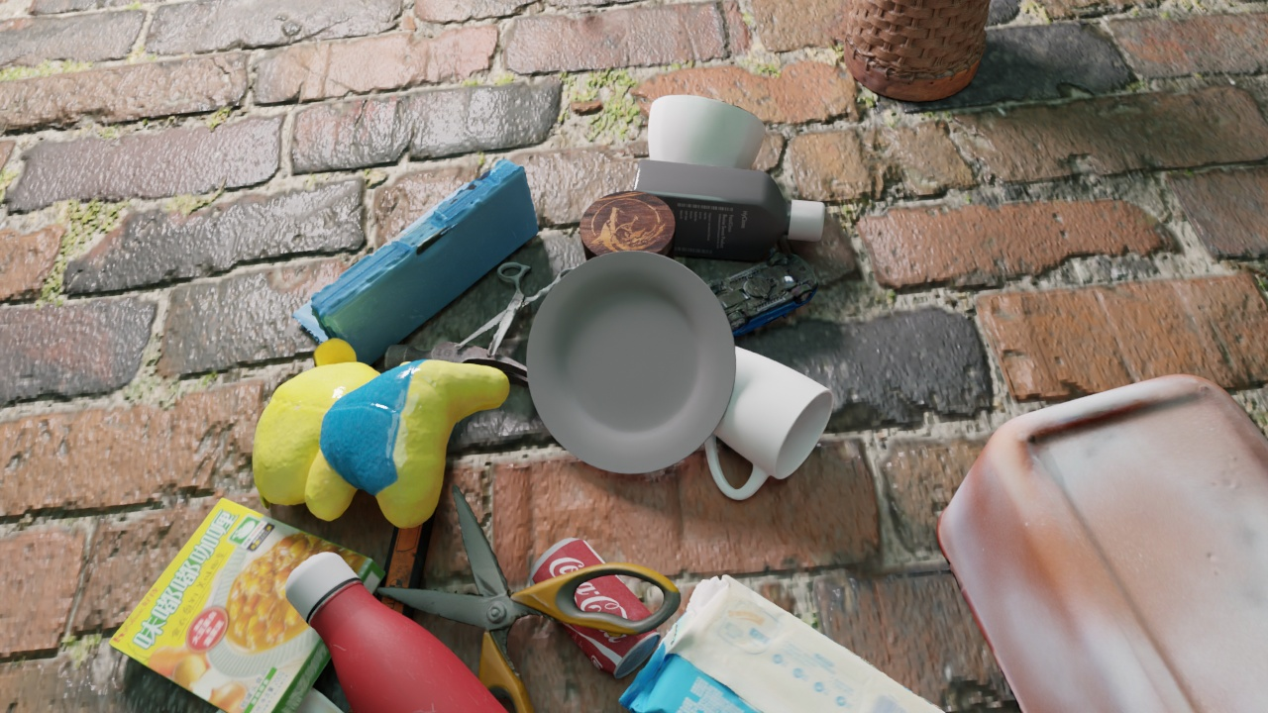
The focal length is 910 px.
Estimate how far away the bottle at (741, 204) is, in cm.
84.6
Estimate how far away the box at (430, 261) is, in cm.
84.4
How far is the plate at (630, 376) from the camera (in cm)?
73.2
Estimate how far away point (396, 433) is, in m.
0.654
